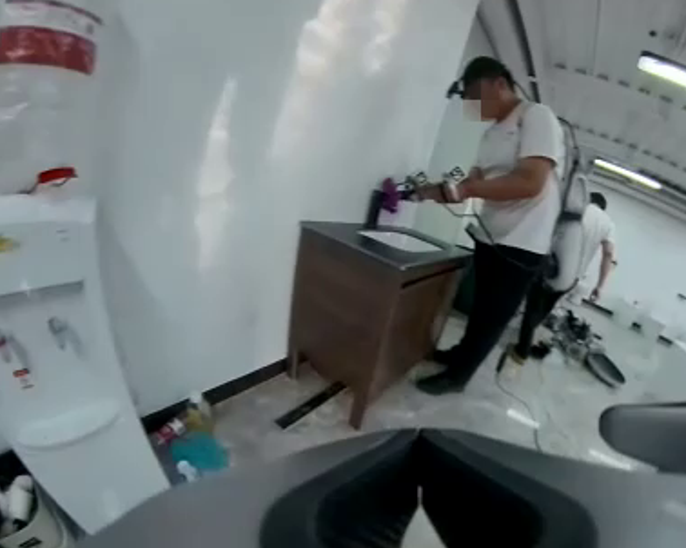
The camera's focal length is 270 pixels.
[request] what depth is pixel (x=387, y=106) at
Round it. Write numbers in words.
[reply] One hundred eleven centimetres.
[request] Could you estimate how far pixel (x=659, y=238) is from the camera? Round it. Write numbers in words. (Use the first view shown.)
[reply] Two hundred twenty-five centimetres.
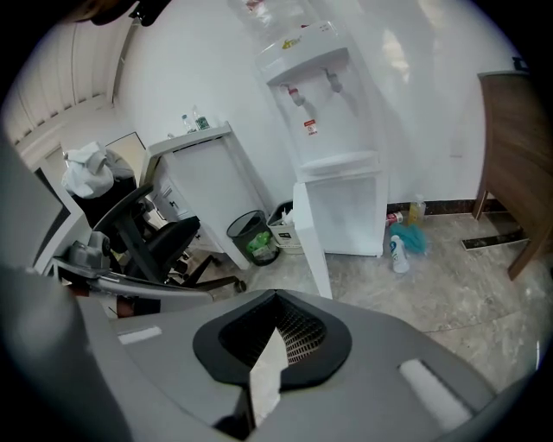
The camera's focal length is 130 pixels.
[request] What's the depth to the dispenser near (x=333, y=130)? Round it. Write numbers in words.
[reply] Thirty-one centimetres.
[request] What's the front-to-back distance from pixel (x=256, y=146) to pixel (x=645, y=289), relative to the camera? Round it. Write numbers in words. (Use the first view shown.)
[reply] One hundred sixty-two centimetres.
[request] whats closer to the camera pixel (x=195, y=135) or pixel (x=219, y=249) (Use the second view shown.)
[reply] Pixel (x=195, y=135).
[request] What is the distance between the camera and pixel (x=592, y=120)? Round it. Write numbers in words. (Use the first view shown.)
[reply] Two hundred nineteen centimetres.
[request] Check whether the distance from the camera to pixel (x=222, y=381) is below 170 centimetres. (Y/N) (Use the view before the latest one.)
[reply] Y.
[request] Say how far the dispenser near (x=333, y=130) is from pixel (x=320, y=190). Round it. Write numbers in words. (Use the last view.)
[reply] Twenty centimetres.
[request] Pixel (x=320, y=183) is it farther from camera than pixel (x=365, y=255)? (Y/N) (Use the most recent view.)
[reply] N.
